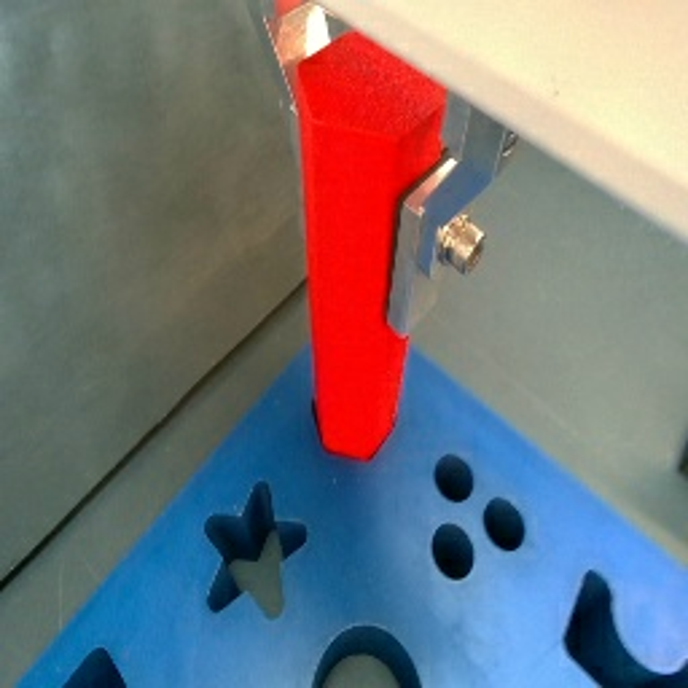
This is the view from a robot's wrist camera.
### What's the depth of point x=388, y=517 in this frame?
I'd estimate 191 millimetres.

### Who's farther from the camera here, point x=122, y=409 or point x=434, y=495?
Point x=122, y=409 is further away.

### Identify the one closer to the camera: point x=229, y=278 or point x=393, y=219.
Point x=393, y=219.

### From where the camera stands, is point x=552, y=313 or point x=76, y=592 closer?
Point x=76, y=592.

